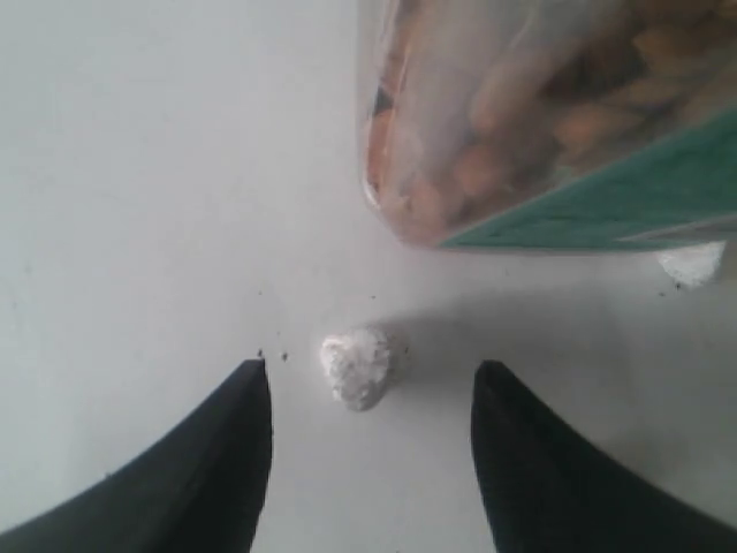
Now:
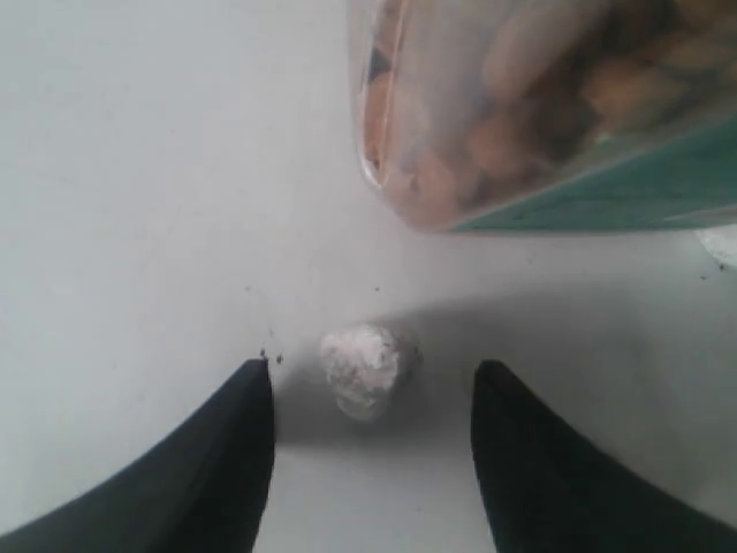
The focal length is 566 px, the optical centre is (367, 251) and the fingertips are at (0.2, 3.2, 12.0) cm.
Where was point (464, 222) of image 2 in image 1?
[450, 238]
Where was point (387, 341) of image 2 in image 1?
[380, 340]
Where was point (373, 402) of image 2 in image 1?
[366, 393]
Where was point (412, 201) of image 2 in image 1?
[407, 219]
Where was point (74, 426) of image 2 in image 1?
[103, 410]
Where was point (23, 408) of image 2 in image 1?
[59, 392]
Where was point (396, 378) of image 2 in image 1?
[387, 372]
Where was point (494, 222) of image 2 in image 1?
[475, 239]
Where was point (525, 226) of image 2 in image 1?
[502, 243]
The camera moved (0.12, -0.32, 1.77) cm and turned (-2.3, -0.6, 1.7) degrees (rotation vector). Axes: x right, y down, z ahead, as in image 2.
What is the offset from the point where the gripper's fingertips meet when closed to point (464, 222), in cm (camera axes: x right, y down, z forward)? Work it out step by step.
Same point in image 1: (450, 238)
Lens distortion: small
Without the rotation = (450, 238) rotated by (2.3, 0.6, -1.7) degrees = (455, 213)
Parallax in x = 455 - 464 = -9 px, too small to triangulate
Depth ≈ 11.2 cm
Right of the camera = (x - centre x) * depth / focal length = (464 - 367) * 11.2 / 566 = 1.9 cm
Down from the camera = (y - centre y) * depth / focal length = (222 - 251) * 11.2 / 566 = -0.6 cm
Offset = (right, down, depth) - fingertips = (1.9, -0.6, 11.2) - (0.2, 3.2, 12.0) = (1.7, -3.8, -0.8) cm
Would the fingertips close on that exact spot? no
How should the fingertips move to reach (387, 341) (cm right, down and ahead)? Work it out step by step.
Same point in image 1: (380, 340)
Lens distortion: small
Without the rotation = (380, 340) rotated by (2.3, 0.6, -1.7) degrees = (388, 316)
Parallax in y = 316 - 341 = -25 px
Pixels from centre = 316 - 251 = 65 px
Depth = (focal length * move down - pixels from centre * move ahead) / parallax = (566 * (-0.32) - 65 * 1.77) / (-25) = (-181.12 - 115.05) / (-25) = -296.17 / (-25) = 11.8 cm
Right of the camera = (x - centre x) * depth / focal length = (387 - 367) * 11.8 / 566 = 0.4 cm
Down from the camera = (y - centre y) * depth / focal length = (341 - 251) * 11.8 / 566 = 1.9 cm
Offset = (right, down, depth) - fingertips = (0.4, 1.9, 11.8) - (0.2, 3.2, 12.0) = (0.2, -1.3, -0.2) cm
Would the fingertips close on that exact spot? maybe
